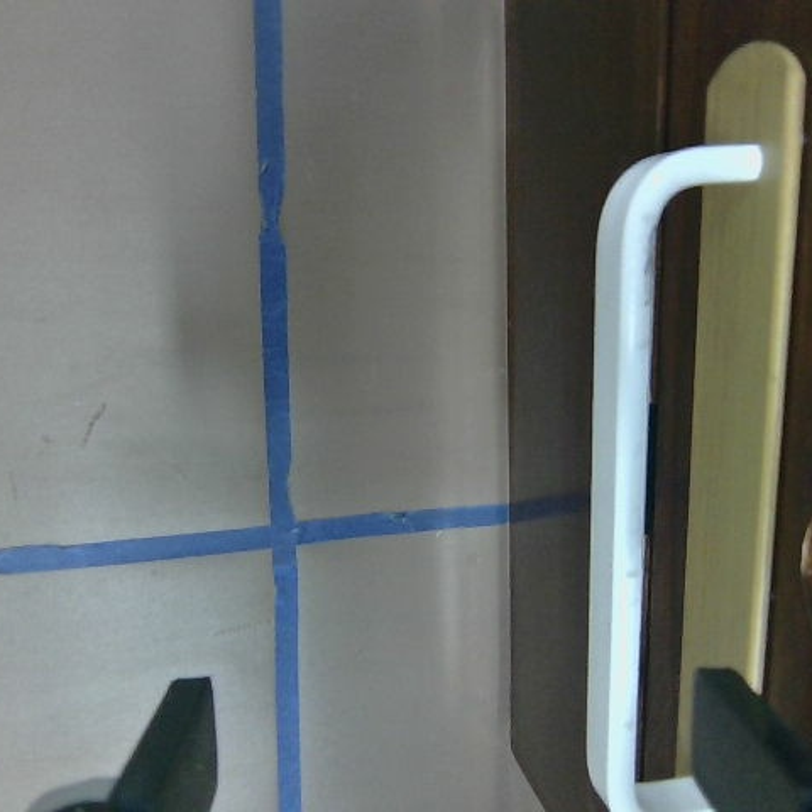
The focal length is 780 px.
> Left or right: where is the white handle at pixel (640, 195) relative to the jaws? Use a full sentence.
The lateral correction needed for the white handle at pixel (640, 195) is to the right.
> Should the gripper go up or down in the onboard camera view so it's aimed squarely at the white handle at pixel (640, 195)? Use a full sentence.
In image space, the end effector points at the white handle at pixel (640, 195) after moving up.
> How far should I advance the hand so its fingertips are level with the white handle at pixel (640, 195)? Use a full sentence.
In the gripper's forward direction, the gap from the tips to the white handle at pixel (640, 195) measures 1.3 cm.
